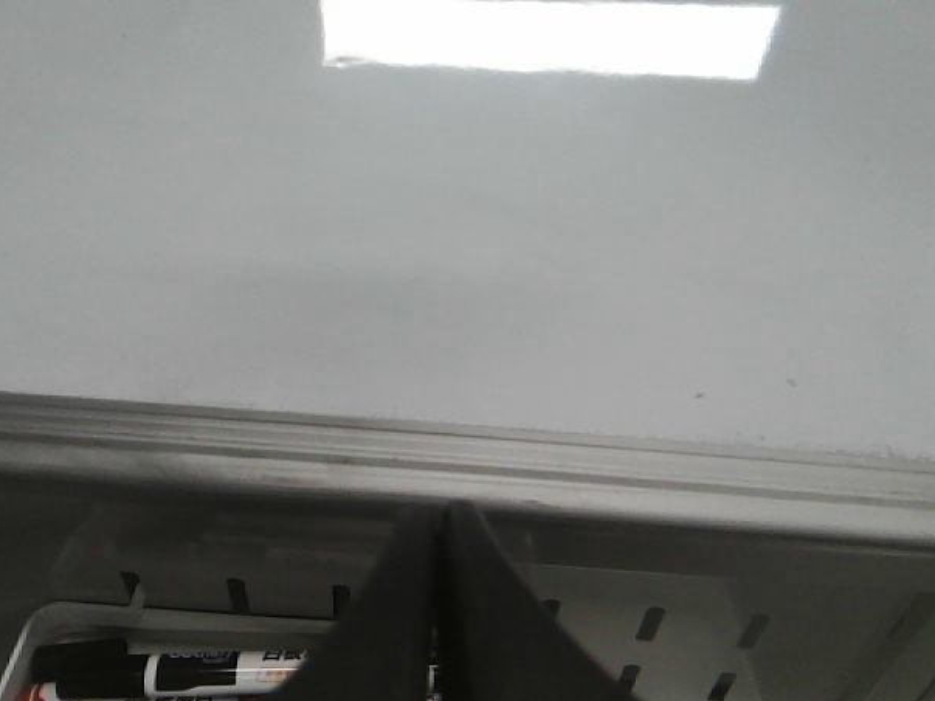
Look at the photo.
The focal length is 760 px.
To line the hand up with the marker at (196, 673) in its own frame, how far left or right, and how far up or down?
Move the gripper 75 millimeters to the left and 102 millimeters down.
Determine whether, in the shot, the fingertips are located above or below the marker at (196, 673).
The fingertips appear above the marker at (196, 673) in the shot.
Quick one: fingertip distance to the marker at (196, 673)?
I estimate 153 millimeters.
